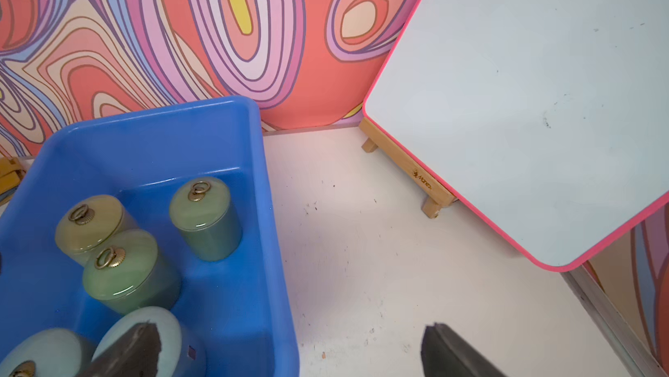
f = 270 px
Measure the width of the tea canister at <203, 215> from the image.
Approx. 2.8 in
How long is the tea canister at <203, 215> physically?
Approx. 4.3 in
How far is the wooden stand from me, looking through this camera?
Approx. 15.3 in
